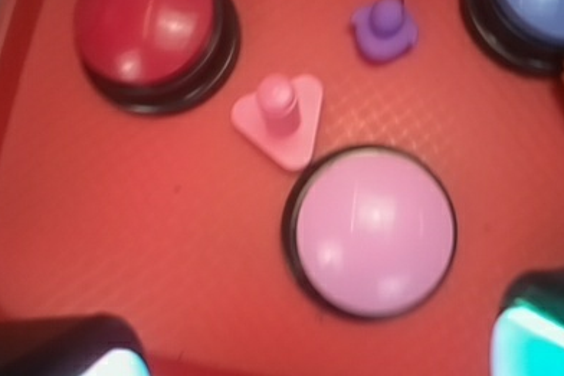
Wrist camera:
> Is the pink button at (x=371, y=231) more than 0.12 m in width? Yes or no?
No.
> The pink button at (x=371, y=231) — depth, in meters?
0.211 m.
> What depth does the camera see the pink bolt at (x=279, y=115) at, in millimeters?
204 mm.
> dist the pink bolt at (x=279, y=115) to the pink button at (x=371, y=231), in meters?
0.065 m.
